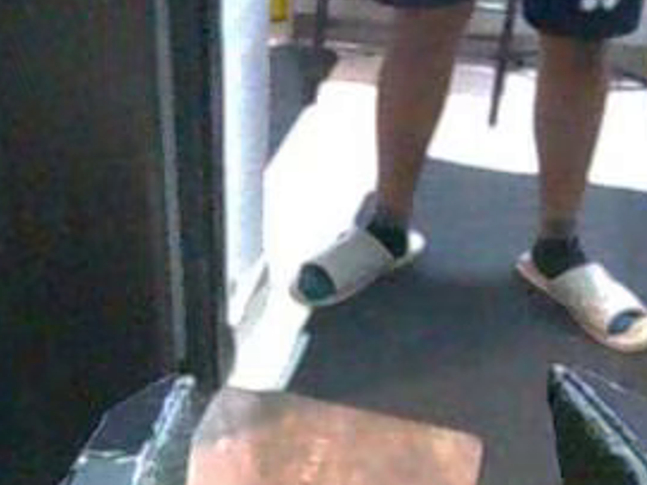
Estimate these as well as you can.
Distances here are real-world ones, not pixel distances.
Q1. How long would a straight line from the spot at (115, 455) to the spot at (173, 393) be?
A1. Roughly 1.7 centimeters in a straight line.

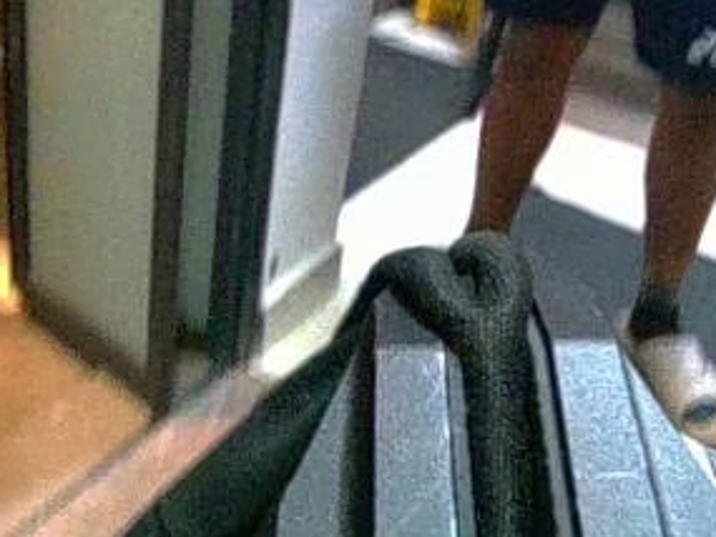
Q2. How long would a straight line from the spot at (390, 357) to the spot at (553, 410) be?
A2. Roughly 1.4 centimeters in a straight line.

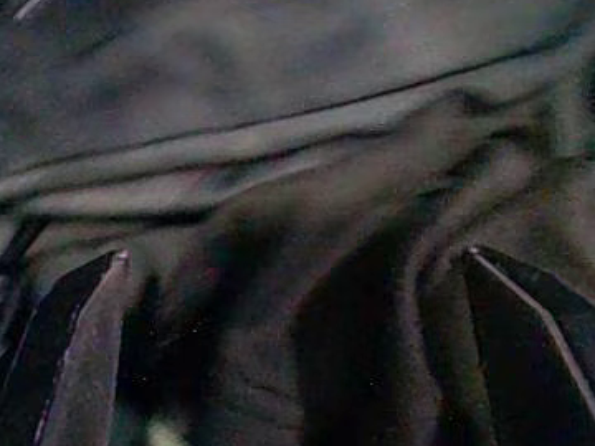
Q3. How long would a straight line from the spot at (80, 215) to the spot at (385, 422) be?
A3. Roughly 6.6 centimeters in a straight line.

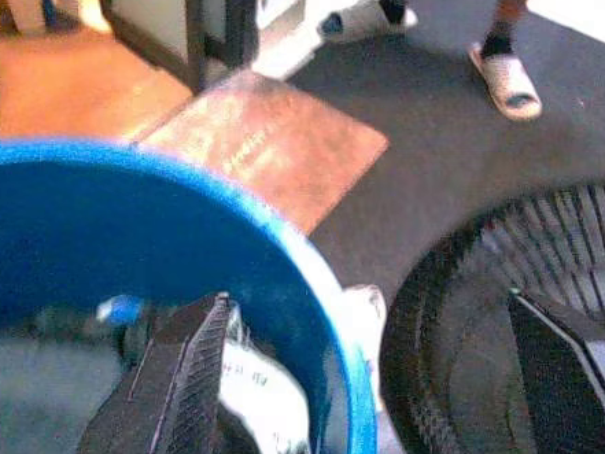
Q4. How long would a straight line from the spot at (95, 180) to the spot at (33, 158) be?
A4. Roughly 3.4 centimeters in a straight line.

